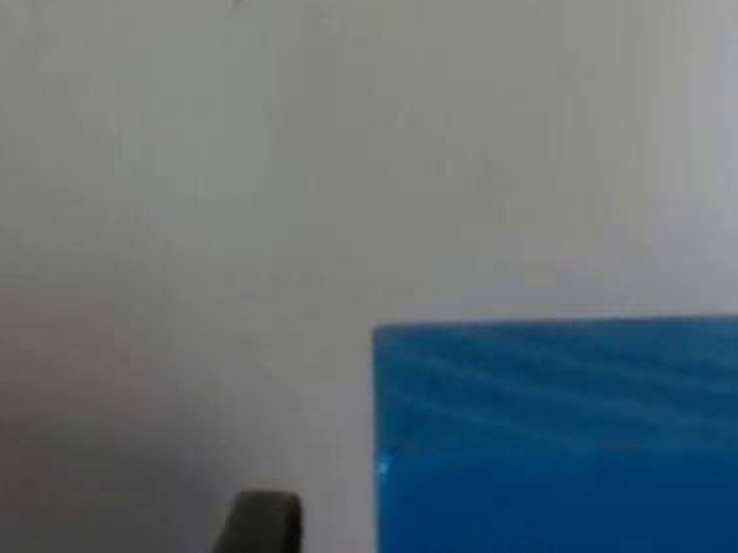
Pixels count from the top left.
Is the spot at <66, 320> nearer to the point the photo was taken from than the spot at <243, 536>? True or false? false
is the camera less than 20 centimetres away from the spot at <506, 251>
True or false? true
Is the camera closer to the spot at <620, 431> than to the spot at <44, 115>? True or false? true
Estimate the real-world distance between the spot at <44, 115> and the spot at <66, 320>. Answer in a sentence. Measured point to point, the spot at <44, 115> and the spot at <66, 320> are 2.6 centimetres apart.
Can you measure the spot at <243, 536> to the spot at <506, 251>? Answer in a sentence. The vector from the spot at <243, 536> to the spot at <506, 251> has a length of 6.0 centimetres.
